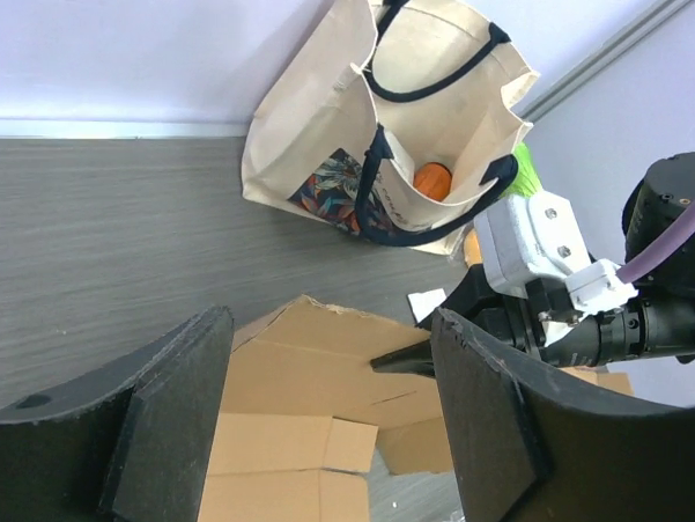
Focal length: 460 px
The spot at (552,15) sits 66.8 centimeters from the camera.
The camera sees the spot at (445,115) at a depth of 67.5 centimeters.
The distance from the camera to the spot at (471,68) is 61.5 centimeters.
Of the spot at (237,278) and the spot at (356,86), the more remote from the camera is the spot at (237,278).
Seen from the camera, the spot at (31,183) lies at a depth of 47.8 centimeters.
